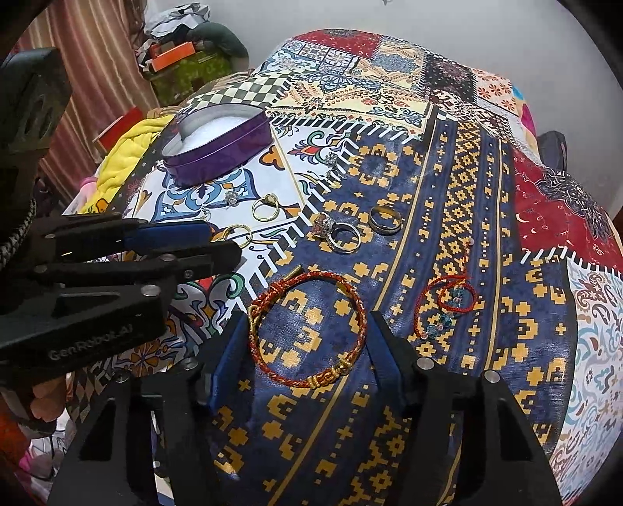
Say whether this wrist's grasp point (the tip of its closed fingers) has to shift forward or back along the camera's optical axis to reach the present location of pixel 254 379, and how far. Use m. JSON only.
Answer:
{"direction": "back", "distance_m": 0.029}

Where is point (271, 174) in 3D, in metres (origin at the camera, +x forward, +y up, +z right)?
(0.180, 0.065, -0.025)

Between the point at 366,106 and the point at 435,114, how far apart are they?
0.082 metres

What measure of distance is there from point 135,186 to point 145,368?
24.0cm

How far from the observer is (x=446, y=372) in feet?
0.215

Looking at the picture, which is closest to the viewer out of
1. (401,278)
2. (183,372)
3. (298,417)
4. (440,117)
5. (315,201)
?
(183,372)

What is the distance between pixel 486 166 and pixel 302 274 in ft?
0.601

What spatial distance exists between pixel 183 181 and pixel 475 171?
9.78 inches

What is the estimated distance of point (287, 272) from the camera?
132 millimetres

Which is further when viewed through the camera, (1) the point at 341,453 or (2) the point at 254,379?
(2) the point at 254,379

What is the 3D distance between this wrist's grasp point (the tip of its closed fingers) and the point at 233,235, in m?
0.072

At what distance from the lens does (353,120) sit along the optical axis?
188 millimetres

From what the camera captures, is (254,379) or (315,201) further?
(315,201)

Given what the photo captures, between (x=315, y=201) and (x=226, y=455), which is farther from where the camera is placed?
(x=315, y=201)

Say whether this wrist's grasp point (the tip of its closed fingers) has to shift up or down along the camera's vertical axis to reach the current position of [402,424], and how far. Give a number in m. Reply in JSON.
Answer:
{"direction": "down", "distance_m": 0.037}

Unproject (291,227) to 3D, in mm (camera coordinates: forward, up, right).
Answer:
(153, 19, -8)

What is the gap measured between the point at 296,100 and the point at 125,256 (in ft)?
0.736

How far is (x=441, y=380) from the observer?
0.204 ft

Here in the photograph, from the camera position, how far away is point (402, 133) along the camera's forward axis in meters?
0.171

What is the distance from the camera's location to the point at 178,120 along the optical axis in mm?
252

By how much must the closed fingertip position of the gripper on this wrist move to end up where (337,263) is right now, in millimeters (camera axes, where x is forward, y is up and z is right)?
(4, 33, 18)

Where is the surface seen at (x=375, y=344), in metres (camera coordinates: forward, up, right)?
(0.093, -0.037, 0.030)

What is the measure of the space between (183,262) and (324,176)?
0.404ft

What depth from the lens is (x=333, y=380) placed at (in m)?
0.100

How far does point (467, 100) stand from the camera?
367 mm

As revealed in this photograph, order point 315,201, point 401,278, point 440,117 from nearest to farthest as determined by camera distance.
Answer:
point 401,278
point 315,201
point 440,117

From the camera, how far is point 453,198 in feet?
0.509
